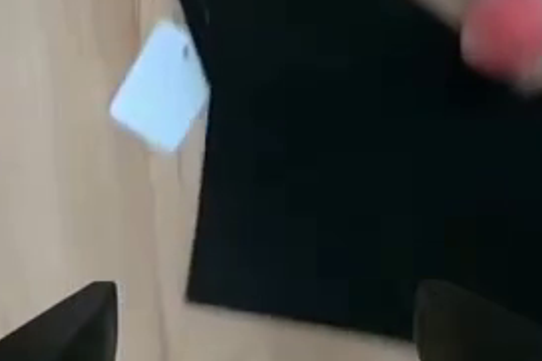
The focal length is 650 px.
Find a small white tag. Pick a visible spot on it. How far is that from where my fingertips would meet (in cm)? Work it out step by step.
Where the fingertips would meet: at (279, 308), depth ≈ 10.9 cm
Small white tag: at (162, 98), depth ≈ 28.7 cm
Ahead = object depth − fingertip depth = 28.7 − 10.9 = 17.8 cm
Right of the fingertips ≈ -3.4 cm
Down from the fingertips ≈ -6.2 cm
Total distance = √(ahead² + right² + down²) = √(17.8² + (-3.4)² + (-6.2)²) = 19.2 cm
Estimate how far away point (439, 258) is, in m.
0.273
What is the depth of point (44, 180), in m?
0.304
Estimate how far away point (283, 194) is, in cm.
28.3
